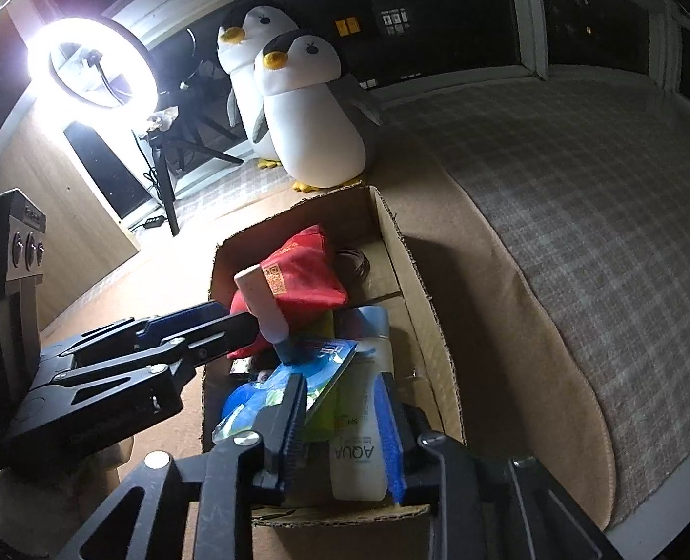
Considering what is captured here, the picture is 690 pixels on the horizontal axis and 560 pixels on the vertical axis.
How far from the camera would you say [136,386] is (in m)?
0.079

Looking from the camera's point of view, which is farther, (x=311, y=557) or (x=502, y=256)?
(x=502, y=256)

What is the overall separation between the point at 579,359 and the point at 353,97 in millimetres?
348

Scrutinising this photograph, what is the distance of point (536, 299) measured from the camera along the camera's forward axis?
0.748ft

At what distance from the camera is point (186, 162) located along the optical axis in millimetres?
580

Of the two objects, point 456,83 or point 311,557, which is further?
point 456,83

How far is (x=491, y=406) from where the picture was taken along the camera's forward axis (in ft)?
0.632

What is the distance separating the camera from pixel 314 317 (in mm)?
236

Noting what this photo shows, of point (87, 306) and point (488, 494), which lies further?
point (87, 306)

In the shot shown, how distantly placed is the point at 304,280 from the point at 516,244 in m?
0.209

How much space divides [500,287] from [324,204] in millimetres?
183

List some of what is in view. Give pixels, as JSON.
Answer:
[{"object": "bright ring light", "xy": [98, 65]}]

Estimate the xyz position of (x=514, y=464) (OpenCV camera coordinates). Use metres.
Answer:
(0.048, 0.050, 0.062)

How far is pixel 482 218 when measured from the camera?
0.961 feet

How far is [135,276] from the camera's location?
0.456 meters

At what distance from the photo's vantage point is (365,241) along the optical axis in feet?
1.027

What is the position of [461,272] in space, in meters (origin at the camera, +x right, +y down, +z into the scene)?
(0.108, -0.008, 0.266)

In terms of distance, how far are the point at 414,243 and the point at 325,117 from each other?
0.562ft
